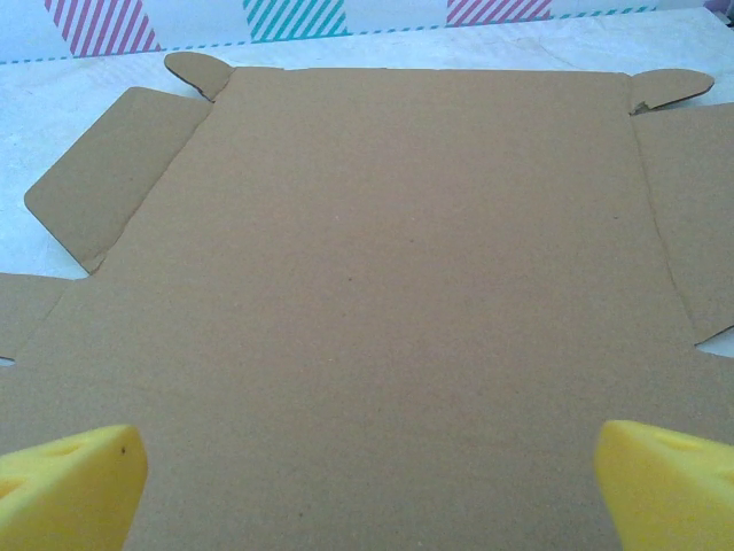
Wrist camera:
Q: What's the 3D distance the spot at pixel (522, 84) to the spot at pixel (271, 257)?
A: 21.0 centimeters.
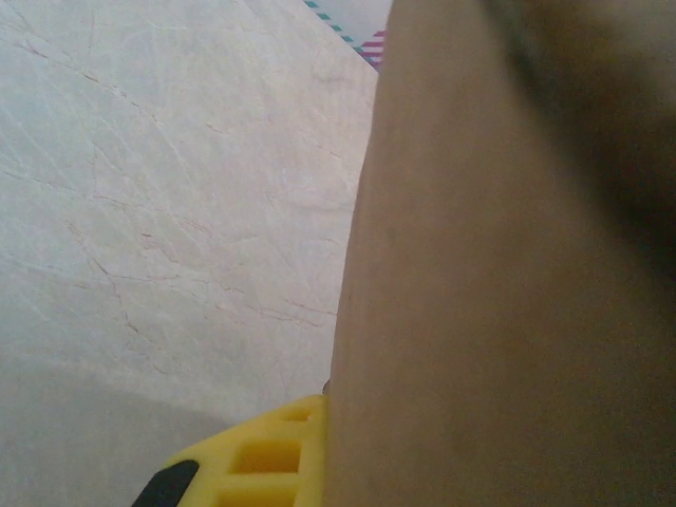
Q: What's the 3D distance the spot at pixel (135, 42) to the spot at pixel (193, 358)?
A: 11.7 centimeters.
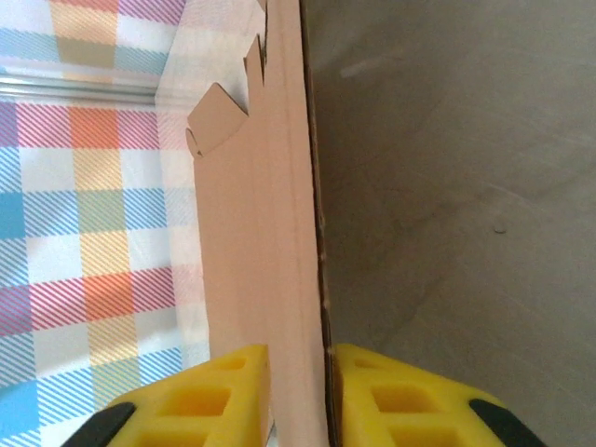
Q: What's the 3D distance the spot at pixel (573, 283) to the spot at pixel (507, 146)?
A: 5.0 centimeters.
